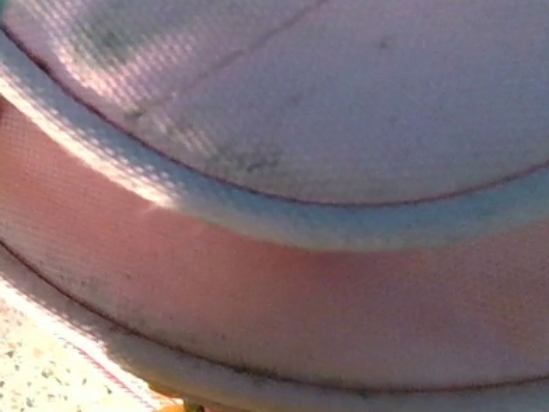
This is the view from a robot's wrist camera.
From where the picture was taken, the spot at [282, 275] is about 7.4cm away.
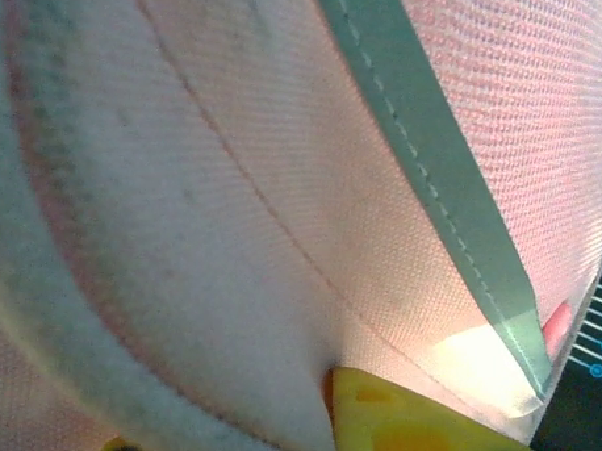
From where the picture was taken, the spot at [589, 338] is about 72.1cm away.
